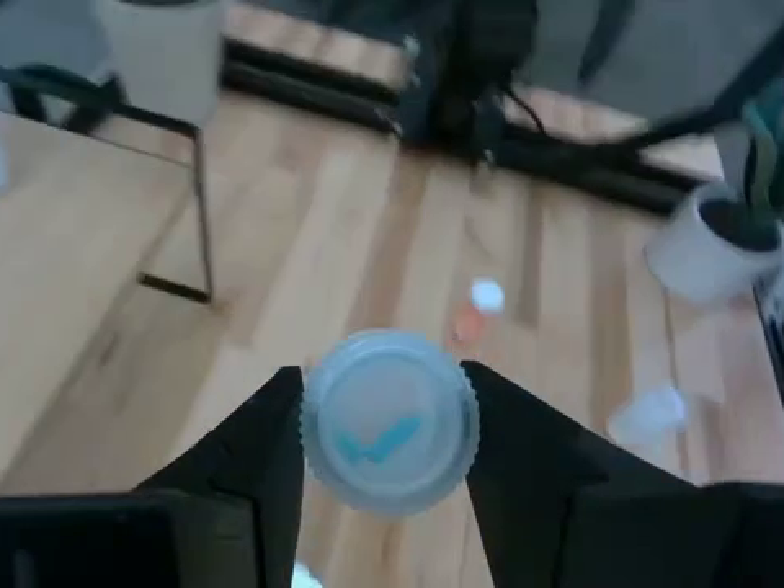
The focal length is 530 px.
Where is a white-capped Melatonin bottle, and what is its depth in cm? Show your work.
Location: (389, 420)
Opposite edges: (390, 330), (390, 513)
Span in the image = 513 − 330 = 183 px
Actual span ≈ 3.0 cm
Distance from the camera = focal length × actual span ÷ span in the image = 530 × 3.0 ÷ 183 = 8.7 cm
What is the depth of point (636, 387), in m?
0.471
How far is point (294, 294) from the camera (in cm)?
48.0
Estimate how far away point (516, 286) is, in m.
0.520
